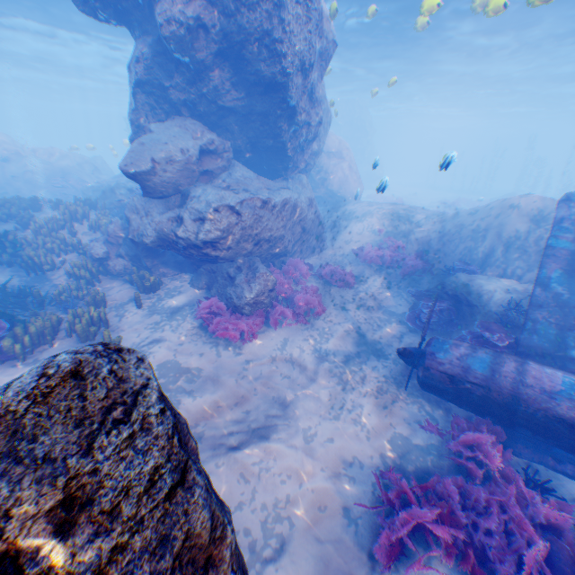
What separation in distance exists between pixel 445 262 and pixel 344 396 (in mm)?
8201

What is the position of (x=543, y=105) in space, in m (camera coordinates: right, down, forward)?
(37.26, -26.52, 41.91)

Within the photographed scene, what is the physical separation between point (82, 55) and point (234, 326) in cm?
3685

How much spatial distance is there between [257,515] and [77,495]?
424 cm

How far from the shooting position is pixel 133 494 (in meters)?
1.24

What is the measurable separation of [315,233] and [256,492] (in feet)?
35.0

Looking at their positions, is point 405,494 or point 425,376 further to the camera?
point 425,376

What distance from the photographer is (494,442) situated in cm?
588

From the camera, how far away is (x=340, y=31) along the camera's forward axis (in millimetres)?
20578

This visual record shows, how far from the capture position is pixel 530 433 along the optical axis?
5660mm

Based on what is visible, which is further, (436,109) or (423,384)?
(436,109)

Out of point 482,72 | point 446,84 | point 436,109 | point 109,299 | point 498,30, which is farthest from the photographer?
point 436,109

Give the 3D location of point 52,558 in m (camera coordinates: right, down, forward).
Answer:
(-0.88, 1.01, 1.07)

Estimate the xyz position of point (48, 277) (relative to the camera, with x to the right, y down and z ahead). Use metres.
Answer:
(-8.33, -0.36, 10.00)

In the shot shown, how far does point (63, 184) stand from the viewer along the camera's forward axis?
805 inches

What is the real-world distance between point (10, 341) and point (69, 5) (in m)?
24.2

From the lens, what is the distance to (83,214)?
496 inches

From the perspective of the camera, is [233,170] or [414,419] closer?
[414,419]

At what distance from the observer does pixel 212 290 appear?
9516mm

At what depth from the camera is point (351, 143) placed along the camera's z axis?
147ft

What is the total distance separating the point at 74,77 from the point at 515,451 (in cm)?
5570

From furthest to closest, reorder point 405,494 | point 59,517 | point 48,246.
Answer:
point 48,246, point 405,494, point 59,517

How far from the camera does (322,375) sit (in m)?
7.53
